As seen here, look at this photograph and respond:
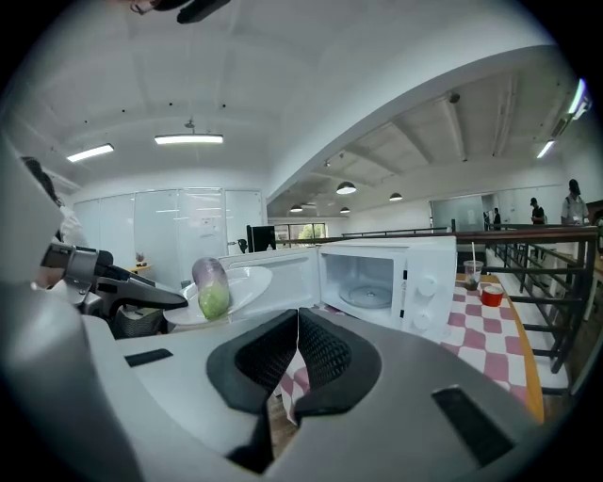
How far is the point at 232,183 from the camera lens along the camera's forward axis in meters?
3.431

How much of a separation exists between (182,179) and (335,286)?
4.182 meters

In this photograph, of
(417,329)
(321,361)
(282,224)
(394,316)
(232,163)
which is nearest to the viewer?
(321,361)

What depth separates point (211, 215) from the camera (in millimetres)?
3259

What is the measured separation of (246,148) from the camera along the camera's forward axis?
345.3 centimetres

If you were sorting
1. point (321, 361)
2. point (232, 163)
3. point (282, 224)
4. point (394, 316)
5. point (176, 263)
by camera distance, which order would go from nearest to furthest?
point (321, 361)
point (394, 316)
point (176, 263)
point (232, 163)
point (282, 224)

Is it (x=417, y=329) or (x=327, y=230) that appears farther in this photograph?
(x=327, y=230)

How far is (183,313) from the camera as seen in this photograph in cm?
12.8

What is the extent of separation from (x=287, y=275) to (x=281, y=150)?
3150 millimetres

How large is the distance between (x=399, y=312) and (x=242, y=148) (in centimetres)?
451.5

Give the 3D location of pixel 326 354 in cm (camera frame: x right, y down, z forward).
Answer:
(1.5, 6.8, 7.0)

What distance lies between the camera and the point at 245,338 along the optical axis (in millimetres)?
64

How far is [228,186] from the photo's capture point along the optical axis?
3.393 metres

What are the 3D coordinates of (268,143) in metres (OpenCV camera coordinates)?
(-0.853, -2.578, 3.387)

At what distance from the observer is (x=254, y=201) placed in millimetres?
3751

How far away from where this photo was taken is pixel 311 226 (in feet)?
17.708

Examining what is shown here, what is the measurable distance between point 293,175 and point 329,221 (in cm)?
317.8

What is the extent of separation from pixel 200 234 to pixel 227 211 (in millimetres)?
912

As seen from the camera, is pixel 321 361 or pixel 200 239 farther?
pixel 200 239

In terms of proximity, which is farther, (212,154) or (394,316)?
(212,154)

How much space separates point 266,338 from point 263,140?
13.983ft

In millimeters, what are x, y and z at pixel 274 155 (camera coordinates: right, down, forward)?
(-636, -2040, 3179)

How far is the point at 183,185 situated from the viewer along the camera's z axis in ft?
9.312
